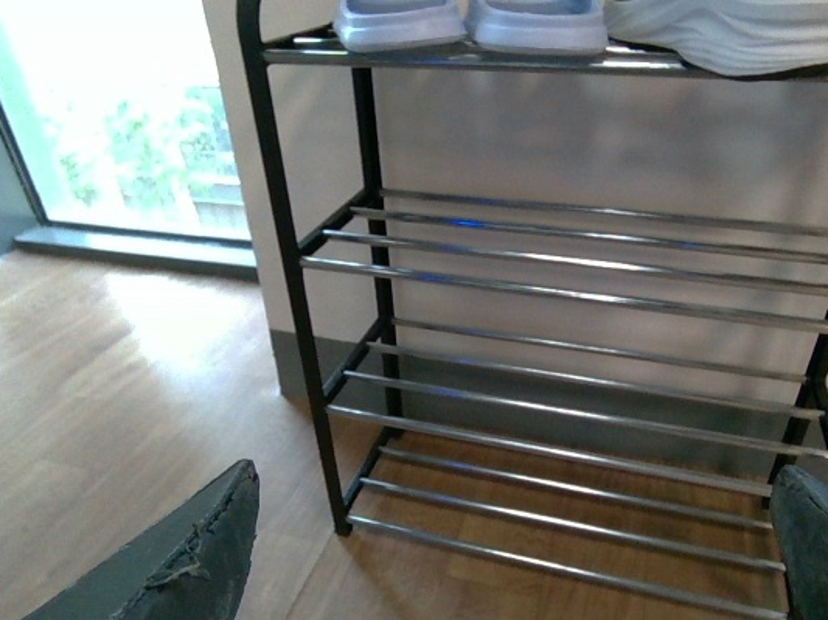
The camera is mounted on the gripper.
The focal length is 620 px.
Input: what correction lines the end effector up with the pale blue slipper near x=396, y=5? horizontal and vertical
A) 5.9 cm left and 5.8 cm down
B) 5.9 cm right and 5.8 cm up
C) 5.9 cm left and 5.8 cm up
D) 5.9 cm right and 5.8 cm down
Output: C)
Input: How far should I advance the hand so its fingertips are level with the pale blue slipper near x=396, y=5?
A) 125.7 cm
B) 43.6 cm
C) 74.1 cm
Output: B)
